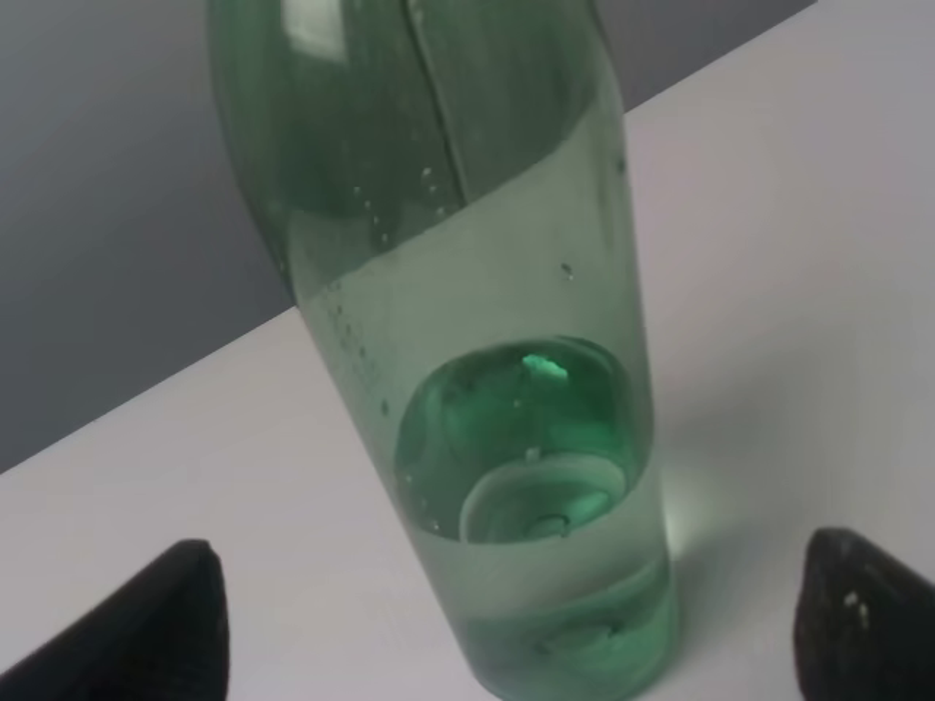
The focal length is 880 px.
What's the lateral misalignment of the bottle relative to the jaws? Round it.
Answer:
left: 0.01 metres
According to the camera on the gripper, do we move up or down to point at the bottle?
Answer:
up
